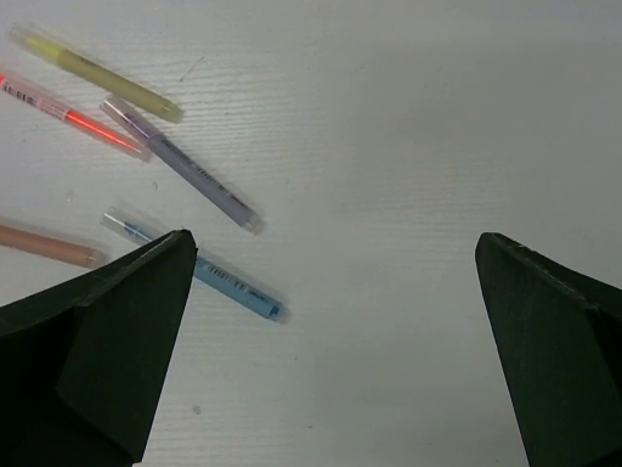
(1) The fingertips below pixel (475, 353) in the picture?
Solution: no
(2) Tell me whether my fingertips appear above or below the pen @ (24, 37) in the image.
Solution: below
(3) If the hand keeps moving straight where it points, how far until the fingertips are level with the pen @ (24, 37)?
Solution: 18.3 cm
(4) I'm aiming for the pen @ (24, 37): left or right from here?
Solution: left
